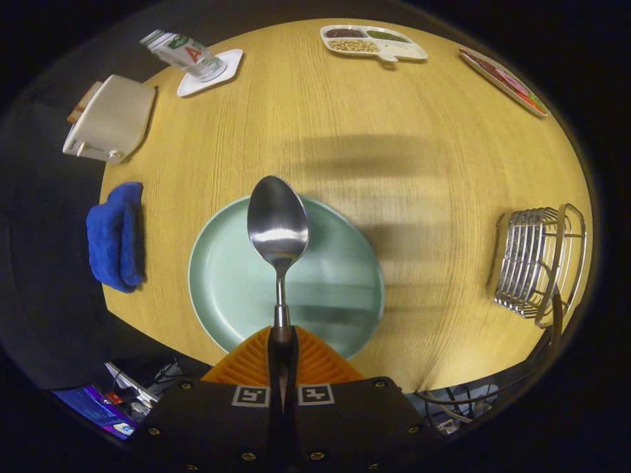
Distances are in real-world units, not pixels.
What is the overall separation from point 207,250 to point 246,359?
152 millimetres

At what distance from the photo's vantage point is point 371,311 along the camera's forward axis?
17.7cm

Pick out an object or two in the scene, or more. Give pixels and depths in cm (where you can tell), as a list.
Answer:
- wire cutlery holder [539,263]
- cream toaster [112,118]
- steel spoon [277,226]: 13.7 cm
- white coaster [229,65]
- folded blue cloth [115,236]: 19.5 cm
- pale green plate [227,282]: 21.2 cm

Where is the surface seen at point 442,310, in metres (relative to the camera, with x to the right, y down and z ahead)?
(0.132, 0.083, 0.172)

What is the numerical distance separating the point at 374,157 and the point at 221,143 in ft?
0.60

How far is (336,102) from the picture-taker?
0.640ft

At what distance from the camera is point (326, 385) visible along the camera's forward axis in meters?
0.07

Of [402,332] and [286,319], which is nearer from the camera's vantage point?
[286,319]

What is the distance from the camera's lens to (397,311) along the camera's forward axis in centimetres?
18.2

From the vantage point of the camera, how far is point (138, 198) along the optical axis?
249mm

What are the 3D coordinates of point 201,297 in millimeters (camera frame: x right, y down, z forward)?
(-125, 78, 202)

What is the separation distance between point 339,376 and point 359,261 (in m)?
0.12

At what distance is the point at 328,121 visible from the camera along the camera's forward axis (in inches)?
7.77

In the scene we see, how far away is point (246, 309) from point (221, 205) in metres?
0.14

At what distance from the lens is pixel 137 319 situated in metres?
0.27

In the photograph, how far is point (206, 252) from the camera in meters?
0.21

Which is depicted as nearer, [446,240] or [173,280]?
[446,240]
